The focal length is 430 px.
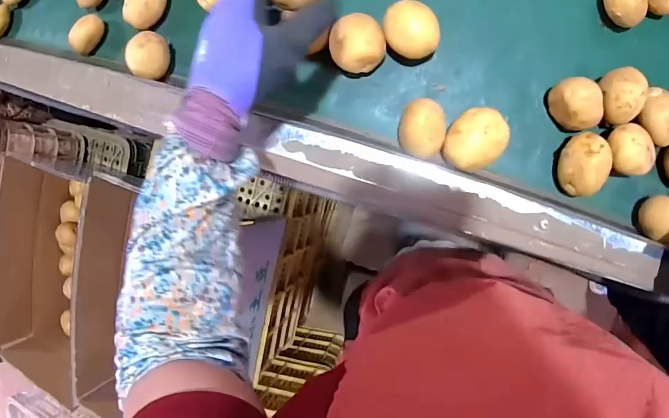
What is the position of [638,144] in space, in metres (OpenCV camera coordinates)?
(0.280, -0.061, 0.321)

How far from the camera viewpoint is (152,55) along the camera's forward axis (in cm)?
39.3

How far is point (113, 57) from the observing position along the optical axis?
1.457 feet

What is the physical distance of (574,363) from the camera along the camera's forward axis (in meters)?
0.231

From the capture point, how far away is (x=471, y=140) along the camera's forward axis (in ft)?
1.182

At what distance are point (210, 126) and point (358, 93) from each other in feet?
0.622

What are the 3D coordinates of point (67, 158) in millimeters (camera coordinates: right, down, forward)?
(-625, -111, 835)

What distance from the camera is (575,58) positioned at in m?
0.371

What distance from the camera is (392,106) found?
0.410m

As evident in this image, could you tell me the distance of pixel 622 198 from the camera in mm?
380

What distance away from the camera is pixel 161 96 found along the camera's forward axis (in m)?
0.396

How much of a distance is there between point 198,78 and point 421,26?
0.204 m

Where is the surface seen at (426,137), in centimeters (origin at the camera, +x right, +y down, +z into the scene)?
(8.1, -6.4, 36.8)

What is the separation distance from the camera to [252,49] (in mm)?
265
